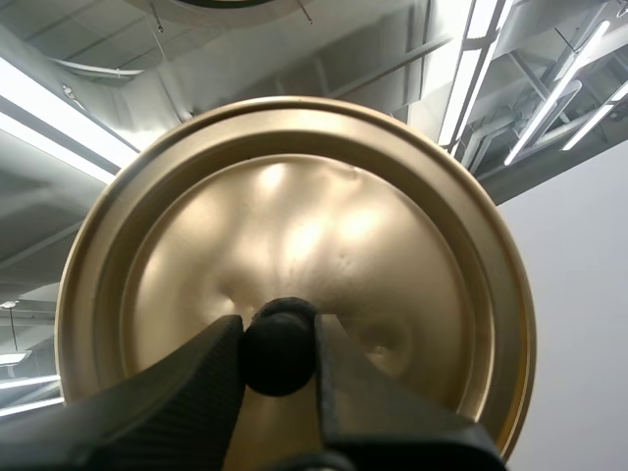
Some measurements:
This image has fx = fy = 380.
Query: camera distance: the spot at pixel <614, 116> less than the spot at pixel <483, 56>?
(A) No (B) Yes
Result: A
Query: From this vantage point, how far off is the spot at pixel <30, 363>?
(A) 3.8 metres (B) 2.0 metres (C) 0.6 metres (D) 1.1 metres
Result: A
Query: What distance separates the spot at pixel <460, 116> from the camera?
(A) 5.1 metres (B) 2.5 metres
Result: B
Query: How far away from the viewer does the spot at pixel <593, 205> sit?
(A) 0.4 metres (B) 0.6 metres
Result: A
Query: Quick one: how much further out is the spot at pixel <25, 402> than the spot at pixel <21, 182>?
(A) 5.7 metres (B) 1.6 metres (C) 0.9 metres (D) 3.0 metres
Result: B
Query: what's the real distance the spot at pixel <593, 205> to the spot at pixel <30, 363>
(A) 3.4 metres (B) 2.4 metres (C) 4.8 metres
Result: C
